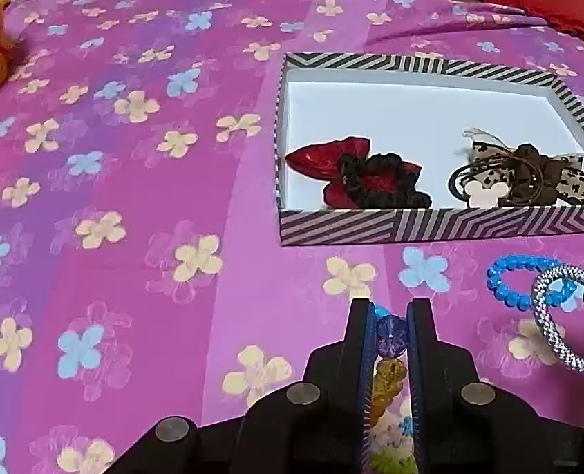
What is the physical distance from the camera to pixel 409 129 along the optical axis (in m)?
0.383

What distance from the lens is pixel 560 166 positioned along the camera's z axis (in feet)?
0.992

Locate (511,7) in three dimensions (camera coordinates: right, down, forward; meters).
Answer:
(0.386, -0.427, 0.623)

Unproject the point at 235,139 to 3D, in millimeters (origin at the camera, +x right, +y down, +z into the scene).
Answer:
(-53, -86, 376)

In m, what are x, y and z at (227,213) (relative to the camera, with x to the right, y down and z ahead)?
(-0.050, -0.017, 0.321)

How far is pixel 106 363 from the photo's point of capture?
0.243m

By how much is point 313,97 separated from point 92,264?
0.264 meters

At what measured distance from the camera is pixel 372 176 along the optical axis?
30.2 cm

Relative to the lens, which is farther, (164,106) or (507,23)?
(507,23)

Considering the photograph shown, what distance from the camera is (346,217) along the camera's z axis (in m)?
0.273

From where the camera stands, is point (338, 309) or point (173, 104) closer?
point (338, 309)

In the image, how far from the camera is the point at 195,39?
0.514 meters

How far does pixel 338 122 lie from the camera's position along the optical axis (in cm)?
38.8

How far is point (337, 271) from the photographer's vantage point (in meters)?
0.285

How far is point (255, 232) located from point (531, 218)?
0.671 ft

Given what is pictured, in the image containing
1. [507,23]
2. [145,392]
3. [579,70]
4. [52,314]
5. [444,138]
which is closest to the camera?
[145,392]

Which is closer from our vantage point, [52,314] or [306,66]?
[52,314]

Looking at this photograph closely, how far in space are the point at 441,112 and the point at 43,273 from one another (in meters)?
0.396

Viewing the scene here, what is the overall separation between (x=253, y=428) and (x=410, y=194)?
237 millimetres

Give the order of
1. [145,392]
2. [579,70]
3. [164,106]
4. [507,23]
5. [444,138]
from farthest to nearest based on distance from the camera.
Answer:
[507,23], [579,70], [164,106], [444,138], [145,392]

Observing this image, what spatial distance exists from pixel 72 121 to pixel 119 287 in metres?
0.204

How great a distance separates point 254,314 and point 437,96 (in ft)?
1.013

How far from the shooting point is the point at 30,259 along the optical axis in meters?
0.293
